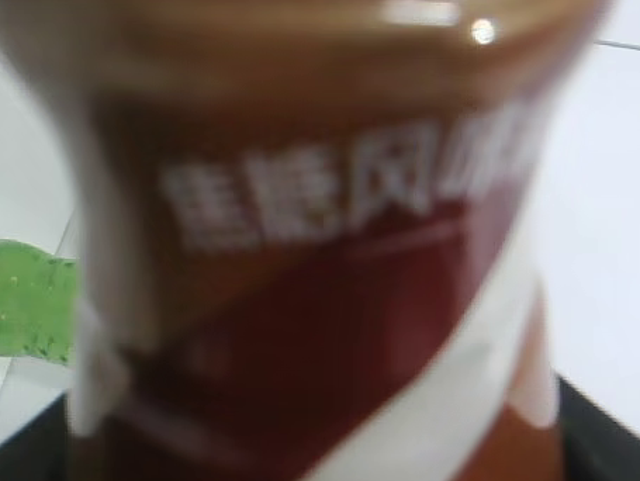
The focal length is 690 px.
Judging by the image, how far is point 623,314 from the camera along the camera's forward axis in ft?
1.193

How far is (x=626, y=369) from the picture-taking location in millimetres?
359

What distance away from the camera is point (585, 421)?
0.090 m

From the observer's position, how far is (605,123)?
0.372 m

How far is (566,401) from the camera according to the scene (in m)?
0.096

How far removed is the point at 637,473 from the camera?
0.254 ft

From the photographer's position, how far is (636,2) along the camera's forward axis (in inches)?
14.73

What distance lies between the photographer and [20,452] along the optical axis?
0.084 metres

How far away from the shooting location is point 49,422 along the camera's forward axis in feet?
0.298
